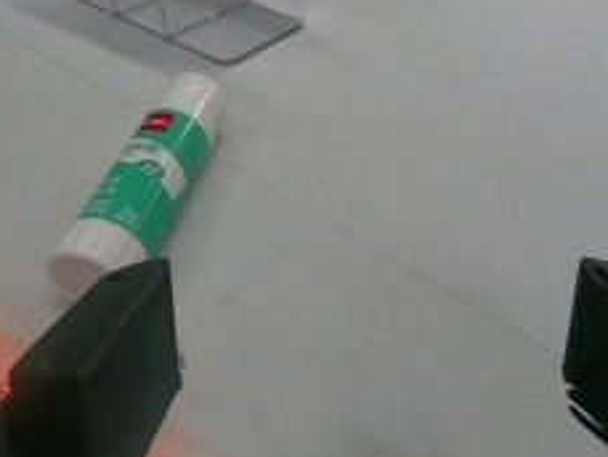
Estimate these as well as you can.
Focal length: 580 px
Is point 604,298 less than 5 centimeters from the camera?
no
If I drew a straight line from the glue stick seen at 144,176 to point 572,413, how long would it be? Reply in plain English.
The segment joining the glue stick seen at 144,176 and point 572,413 has a length of 14 centimeters.
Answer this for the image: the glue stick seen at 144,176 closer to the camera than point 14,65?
yes
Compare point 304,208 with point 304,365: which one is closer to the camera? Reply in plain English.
Weighing point 304,208 against point 304,365 for camera distance, the nearer is point 304,365.
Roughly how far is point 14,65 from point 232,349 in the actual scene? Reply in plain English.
As the crow flies, point 14,65 to point 232,349 is 20 centimeters.
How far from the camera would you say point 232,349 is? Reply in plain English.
The distance from the camera to point 232,349 comes out to 16 centimeters.
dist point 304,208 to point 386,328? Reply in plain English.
In the real scene, point 304,208 and point 386,328 are separated by 6 centimeters, point to point.
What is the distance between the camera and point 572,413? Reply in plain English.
From the lens, point 572,413 is about 15 centimeters away.
